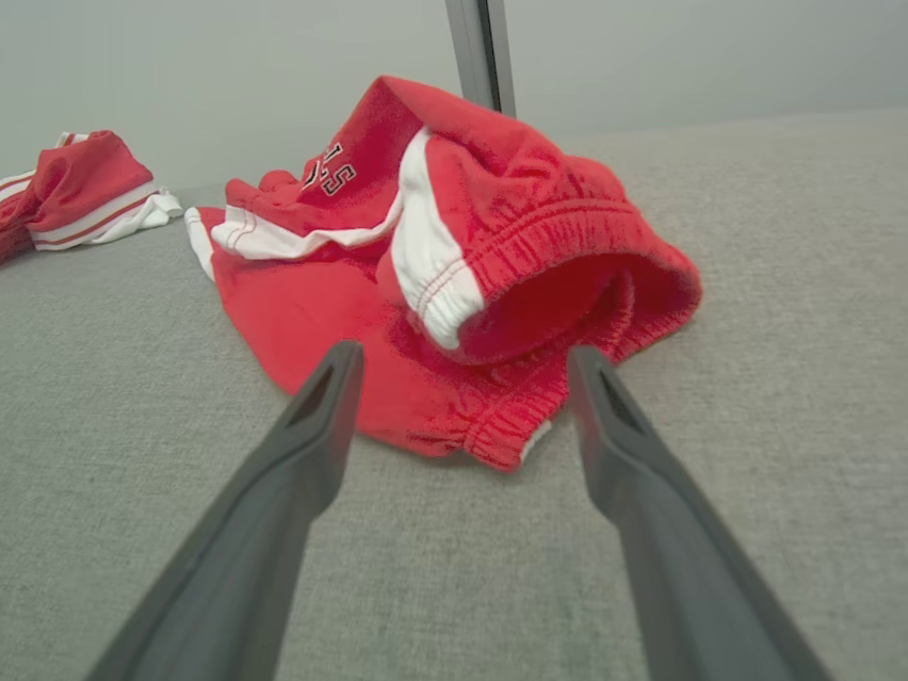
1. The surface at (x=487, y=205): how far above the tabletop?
It's 7.8 centimetres up.
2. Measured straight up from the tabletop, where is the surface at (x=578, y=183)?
Its height is 7.7 centimetres.
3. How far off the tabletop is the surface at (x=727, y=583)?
It's 8.2 centimetres up.
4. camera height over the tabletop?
It's 15.3 centimetres up.
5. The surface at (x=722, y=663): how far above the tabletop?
Its height is 8.3 centimetres.
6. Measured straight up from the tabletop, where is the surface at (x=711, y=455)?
Its height is 0.0 centimetres.
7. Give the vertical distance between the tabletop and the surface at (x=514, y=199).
Its height is 7.9 centimetres.
